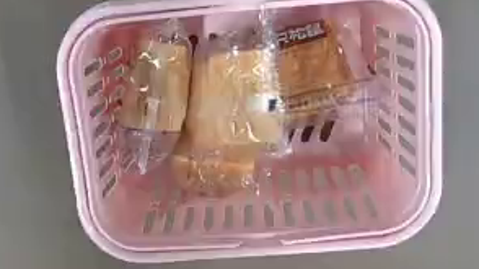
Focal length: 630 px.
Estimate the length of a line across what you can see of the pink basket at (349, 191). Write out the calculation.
Real span ~ 25.9 cm
Edge pixels: (68, 139), (439, 107)
Apparent span = sqrt((439 - 68)**2 + (139 - 107)**2) = 372 px
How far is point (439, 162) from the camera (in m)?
0.44
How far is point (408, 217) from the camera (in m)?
0.46
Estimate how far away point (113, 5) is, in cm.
44.1
